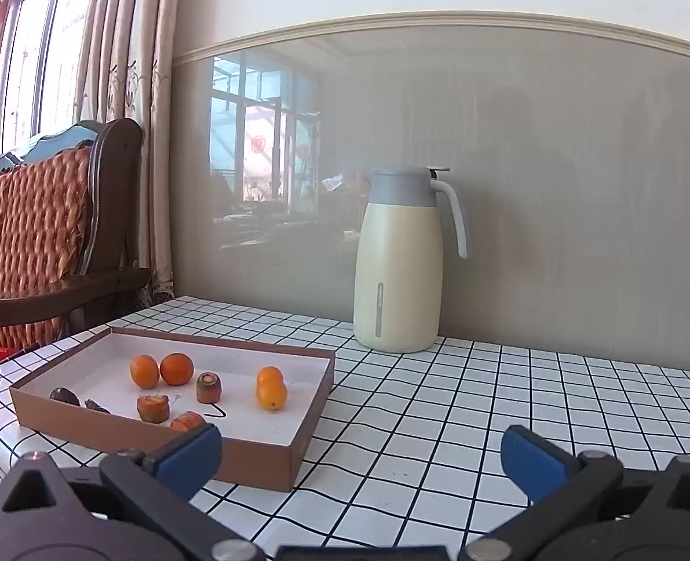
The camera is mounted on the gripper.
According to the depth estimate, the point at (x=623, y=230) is 0.595m from the camera.
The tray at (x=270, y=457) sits 0.311m from the camera.
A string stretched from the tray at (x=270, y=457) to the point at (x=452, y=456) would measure 0.175m.
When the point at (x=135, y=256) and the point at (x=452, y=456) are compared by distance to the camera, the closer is the point at (x=452, y=456).
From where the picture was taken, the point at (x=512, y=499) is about 0.306m away.
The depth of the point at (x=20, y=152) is 1.098m.
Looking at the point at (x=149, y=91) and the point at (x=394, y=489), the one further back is the point at (x=149, y=91).
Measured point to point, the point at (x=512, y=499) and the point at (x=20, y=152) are 1.596m apart.
